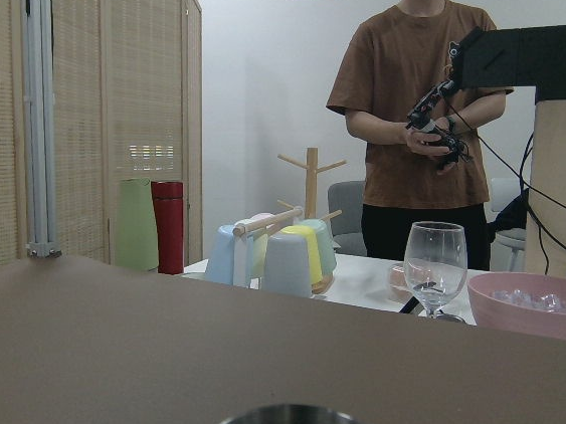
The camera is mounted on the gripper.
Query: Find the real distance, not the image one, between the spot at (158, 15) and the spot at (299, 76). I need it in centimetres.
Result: about 99 cm
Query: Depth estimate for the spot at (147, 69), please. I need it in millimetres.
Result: about 1697 mm
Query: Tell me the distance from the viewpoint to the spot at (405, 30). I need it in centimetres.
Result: about 145 cm
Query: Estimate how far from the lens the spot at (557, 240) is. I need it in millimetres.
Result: about 988 mm
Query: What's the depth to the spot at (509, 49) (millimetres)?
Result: about 997 mm
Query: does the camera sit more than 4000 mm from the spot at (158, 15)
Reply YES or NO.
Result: NO
